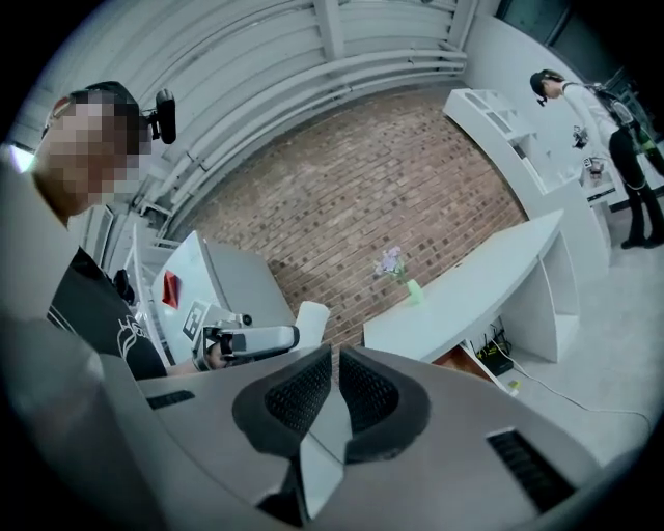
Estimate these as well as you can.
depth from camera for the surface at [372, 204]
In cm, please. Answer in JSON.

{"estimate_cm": 109}

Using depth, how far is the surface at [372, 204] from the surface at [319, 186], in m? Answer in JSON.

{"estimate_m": 0.45}

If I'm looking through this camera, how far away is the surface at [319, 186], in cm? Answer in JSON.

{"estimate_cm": 116}

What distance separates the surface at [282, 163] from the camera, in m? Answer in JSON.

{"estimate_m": 1.23}

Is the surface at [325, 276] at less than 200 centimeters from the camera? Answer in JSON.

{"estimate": true}

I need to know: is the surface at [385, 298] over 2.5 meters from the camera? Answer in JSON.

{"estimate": false}

